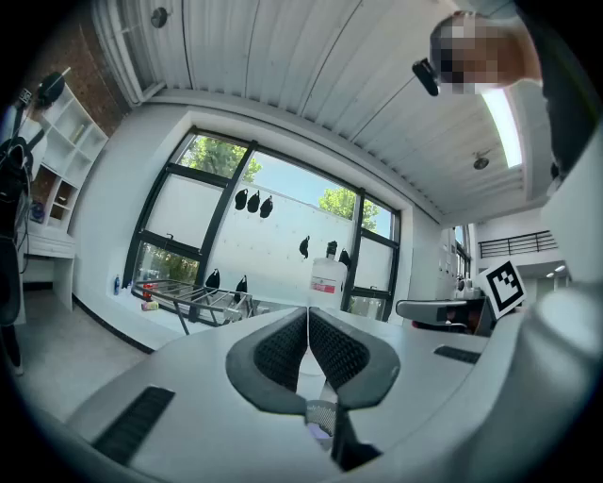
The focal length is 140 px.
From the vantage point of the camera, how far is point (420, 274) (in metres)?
1.580

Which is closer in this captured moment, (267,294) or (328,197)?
(267,294)

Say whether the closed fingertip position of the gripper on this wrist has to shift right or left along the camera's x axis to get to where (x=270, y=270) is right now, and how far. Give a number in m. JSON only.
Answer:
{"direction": "left", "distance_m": 0.364}

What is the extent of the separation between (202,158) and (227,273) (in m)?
1.424

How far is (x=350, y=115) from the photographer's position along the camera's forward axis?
3.960 ft

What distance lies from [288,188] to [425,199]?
2345 millimetres

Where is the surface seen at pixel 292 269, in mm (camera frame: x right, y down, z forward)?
(-125, 329, 1570)

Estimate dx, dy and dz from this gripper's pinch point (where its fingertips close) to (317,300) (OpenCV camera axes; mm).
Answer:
(90, 388, 873)

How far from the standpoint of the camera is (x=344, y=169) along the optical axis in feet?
5.498

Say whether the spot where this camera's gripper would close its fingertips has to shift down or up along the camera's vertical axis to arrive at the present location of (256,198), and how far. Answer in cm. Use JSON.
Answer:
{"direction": "up", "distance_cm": 52.7}

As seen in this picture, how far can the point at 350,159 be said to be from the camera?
1.609 m

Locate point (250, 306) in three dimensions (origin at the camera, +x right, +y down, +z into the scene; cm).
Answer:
(-41.2, 50.9, 99.5)

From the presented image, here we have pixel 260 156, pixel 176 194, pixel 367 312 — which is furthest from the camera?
pixel 367 312

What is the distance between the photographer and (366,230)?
1.874m

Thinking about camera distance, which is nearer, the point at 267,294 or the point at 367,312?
the point at 267,294

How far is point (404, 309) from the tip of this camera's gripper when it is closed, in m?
0.161

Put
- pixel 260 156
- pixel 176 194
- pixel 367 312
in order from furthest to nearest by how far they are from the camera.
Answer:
pixel 367 312, pixel 260 156, pixel 176 194

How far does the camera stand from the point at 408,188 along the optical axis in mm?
1818

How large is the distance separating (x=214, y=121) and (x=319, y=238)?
1.940m

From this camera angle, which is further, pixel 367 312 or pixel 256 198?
pixel 367 312

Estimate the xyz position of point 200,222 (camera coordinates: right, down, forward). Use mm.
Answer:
(-1079, -188, 1279)

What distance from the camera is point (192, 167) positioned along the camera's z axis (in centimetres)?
132.0

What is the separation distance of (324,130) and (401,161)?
44.33 inches

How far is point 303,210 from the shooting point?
5.580 feet

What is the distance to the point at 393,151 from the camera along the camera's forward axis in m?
1.462

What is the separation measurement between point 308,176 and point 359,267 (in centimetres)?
138.4

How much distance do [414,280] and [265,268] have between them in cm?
198.1
